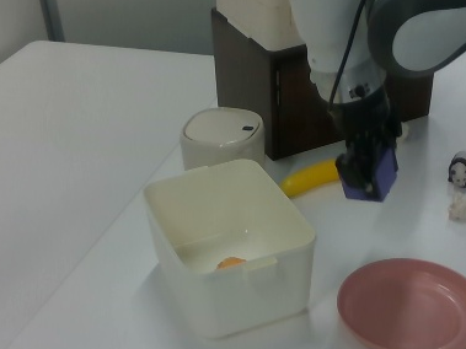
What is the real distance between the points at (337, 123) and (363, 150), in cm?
5.1
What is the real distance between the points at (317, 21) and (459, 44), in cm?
16.2
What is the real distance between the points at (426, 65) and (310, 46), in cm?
15.7
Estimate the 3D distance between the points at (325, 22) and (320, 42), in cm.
2.8
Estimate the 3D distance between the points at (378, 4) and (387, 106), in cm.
19.4
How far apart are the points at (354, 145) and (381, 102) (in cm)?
6.5
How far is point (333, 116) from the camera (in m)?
0.965
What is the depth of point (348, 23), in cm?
85.0
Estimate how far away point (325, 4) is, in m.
0.832
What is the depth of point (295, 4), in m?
0.851
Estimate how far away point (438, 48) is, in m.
0.770
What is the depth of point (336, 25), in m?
0.848
